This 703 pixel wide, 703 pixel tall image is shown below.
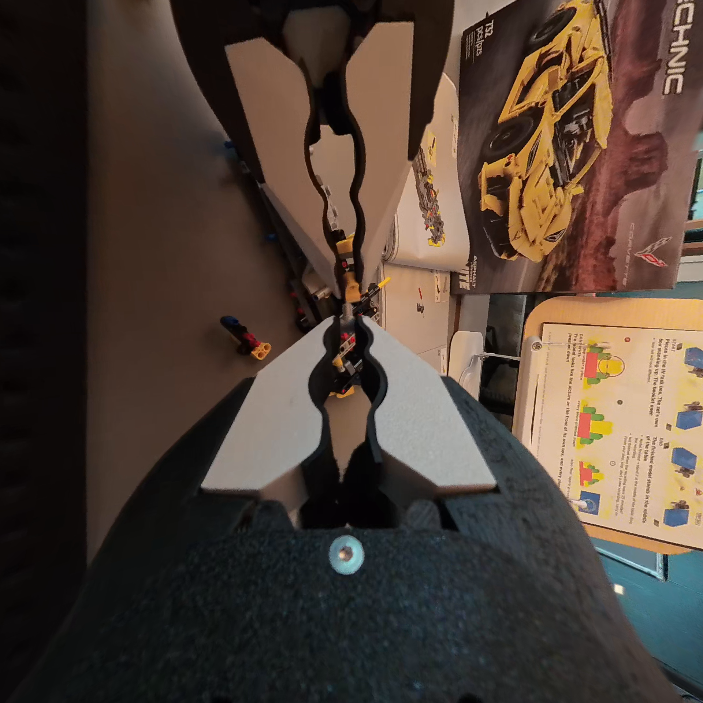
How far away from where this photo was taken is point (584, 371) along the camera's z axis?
419mm

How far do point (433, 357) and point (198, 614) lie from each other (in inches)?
18.17

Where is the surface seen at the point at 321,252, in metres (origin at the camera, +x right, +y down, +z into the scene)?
(-0.014, -0.046, 0.138)

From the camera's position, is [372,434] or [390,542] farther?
[372,434]

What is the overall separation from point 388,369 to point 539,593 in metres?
0.064

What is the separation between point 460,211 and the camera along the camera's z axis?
0.459m

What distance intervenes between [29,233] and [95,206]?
0.133 ft

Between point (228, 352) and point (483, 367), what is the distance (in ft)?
7.795

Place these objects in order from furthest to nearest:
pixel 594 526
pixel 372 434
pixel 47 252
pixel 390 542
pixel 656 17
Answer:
pixel 594 526, pixel 656 17, pixel 47 252, pixel 372 434, pixel 390 542

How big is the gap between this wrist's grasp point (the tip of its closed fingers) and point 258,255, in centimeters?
12.9

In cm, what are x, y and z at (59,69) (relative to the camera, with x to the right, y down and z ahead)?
(-13.3, -12.9, 13.5)

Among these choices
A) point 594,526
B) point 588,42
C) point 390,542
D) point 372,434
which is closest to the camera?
point 390,542

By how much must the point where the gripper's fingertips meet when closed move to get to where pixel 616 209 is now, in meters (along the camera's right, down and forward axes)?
(0.321, -0.156, 0.204)

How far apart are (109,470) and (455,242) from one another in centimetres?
45.5

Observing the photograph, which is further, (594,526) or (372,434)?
(594,526)

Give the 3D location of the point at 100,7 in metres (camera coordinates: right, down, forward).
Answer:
(-0.132, -0.181, 0.156)

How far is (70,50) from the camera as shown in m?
0.138

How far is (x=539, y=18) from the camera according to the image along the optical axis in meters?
0.376

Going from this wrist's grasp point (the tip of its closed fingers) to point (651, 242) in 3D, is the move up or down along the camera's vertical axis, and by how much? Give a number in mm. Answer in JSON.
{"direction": "up", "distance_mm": 111}

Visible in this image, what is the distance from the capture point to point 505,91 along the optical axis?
411 millimetres

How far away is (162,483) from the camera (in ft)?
0.212

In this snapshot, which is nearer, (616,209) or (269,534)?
(269,534)

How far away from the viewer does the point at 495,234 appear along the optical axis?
44.4 centimetres

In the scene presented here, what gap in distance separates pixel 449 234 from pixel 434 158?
0.106m

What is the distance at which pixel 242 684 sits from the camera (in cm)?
3.8

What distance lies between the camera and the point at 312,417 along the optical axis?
0.266 ft

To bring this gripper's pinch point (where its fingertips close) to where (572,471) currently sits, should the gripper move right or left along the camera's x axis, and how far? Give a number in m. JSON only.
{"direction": "right", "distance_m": 0.321}
